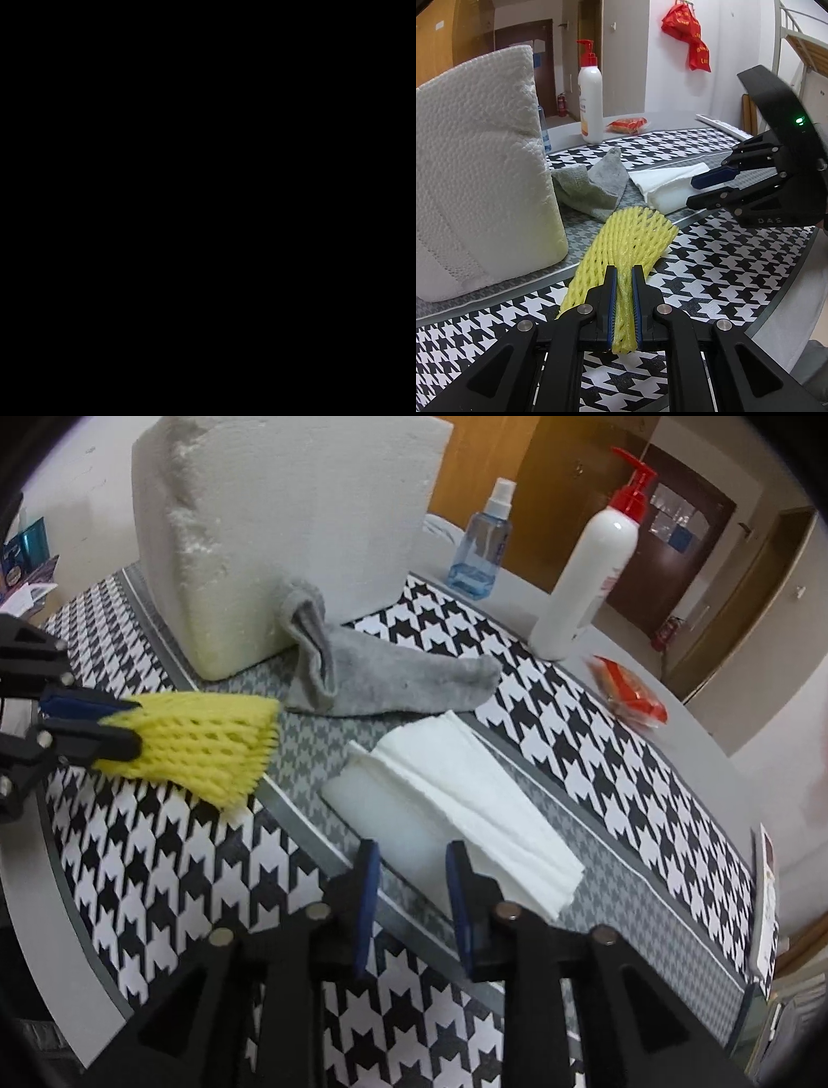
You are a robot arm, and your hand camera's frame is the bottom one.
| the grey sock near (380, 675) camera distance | 17.3 cm |
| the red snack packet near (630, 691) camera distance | 23.2 cm |
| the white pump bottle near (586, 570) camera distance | 18.5 cm |
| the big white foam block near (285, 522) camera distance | 12.1 cm |
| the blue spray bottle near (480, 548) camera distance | 25.7 cm |
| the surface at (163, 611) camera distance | 16.5 cm |
